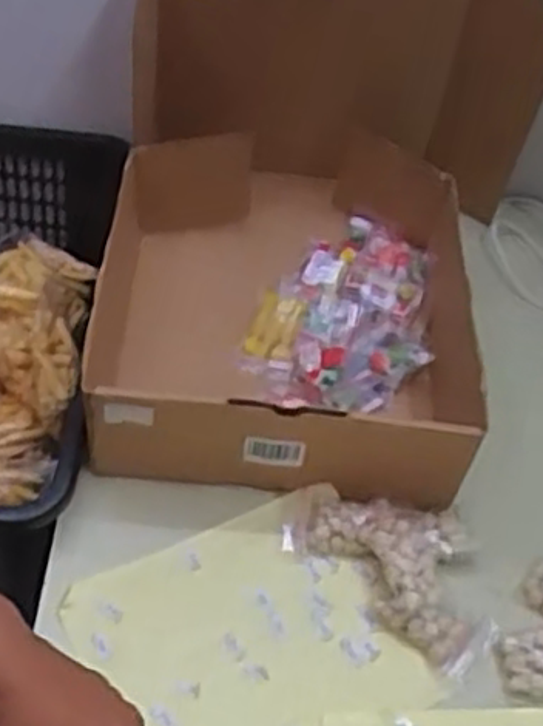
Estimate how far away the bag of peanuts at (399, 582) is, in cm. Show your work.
Opposite edges: (306, 492), (490, 642)
True span ≈ 16.0 cm
Span in the image = sqrt((490 - 306)^2 + (642 - 492)^2) = 237 px
Focal length ≈ 960 px
Depth = focal length * true span / span in the image = 960 * 16.0 / 237 = 64.8 cm
